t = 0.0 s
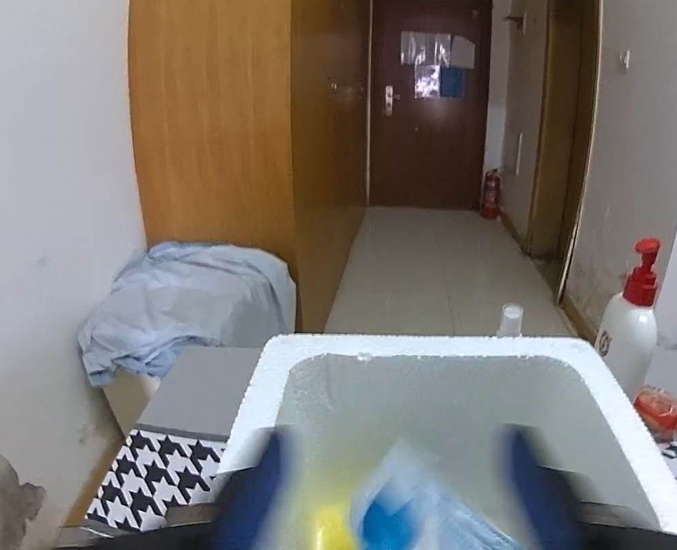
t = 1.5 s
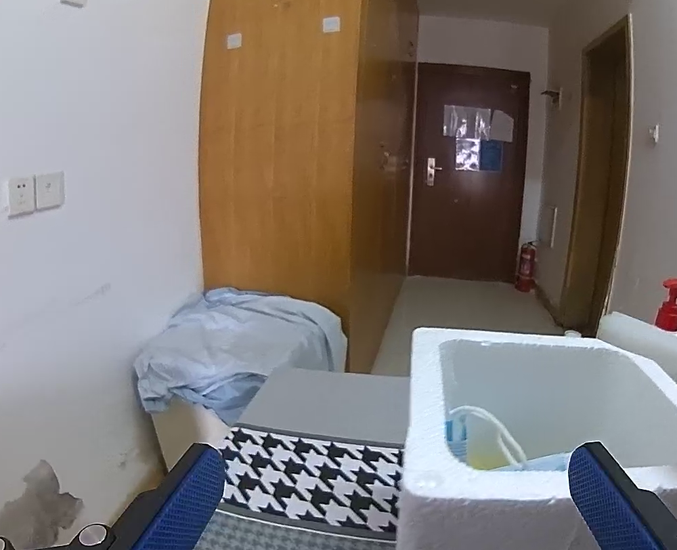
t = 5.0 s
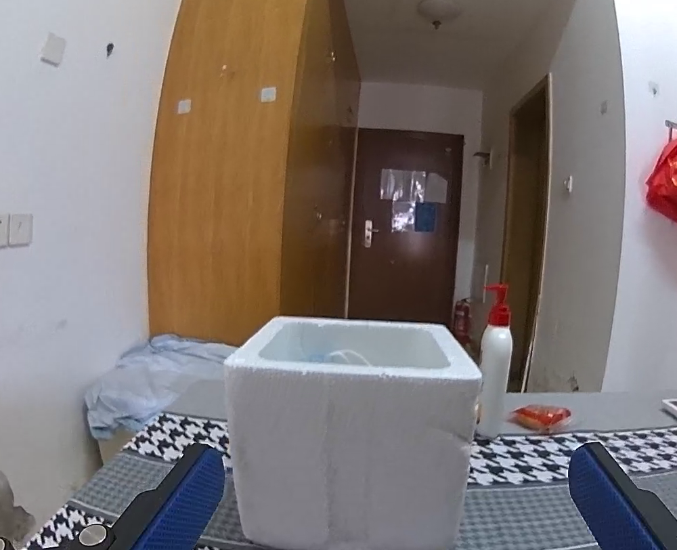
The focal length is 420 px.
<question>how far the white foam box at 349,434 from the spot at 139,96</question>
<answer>62.9 in</answer>
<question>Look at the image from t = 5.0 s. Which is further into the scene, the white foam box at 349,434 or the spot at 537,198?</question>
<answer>the spot at 537,198</answer>
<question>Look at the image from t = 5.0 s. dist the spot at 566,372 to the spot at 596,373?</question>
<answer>11.4 in</answer>
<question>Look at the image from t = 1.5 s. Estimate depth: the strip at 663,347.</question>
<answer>5.6 in</answer>
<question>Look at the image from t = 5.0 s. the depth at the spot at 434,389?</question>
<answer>10.2 in</answer>
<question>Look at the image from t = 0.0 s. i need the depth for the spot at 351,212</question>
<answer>107.1 in</answer>
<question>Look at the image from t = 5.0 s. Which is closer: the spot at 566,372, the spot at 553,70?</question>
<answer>the spot at 566,372</answer>
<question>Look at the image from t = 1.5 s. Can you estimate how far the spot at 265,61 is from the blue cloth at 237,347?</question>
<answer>38.1 in</answer>
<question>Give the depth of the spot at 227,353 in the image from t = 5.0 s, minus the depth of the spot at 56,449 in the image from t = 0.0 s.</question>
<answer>22.8 in</answer>
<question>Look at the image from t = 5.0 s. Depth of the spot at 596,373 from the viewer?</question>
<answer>54.4 in</answer>
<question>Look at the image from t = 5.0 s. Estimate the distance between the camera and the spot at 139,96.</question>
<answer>54.7 in</answer>
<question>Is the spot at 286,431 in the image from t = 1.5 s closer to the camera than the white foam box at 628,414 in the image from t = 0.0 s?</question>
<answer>no</answer>
